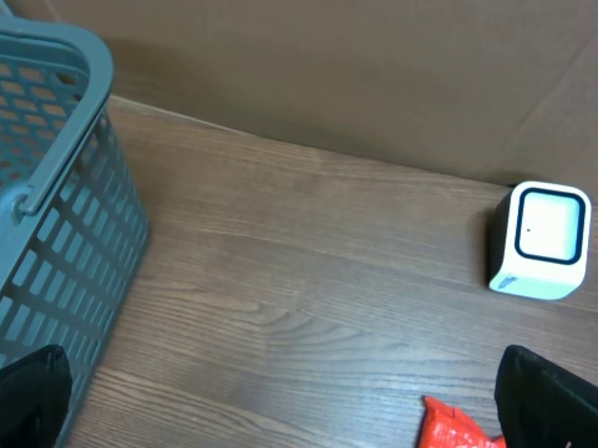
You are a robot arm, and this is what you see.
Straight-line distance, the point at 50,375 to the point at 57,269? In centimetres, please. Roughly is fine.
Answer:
28cm
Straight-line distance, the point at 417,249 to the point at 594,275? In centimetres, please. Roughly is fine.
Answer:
22cm
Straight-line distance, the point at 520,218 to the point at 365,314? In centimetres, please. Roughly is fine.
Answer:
21cm
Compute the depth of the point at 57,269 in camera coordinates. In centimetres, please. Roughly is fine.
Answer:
32cm
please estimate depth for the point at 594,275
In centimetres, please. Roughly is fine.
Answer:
54cm
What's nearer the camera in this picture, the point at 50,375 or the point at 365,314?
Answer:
the point at 50,375
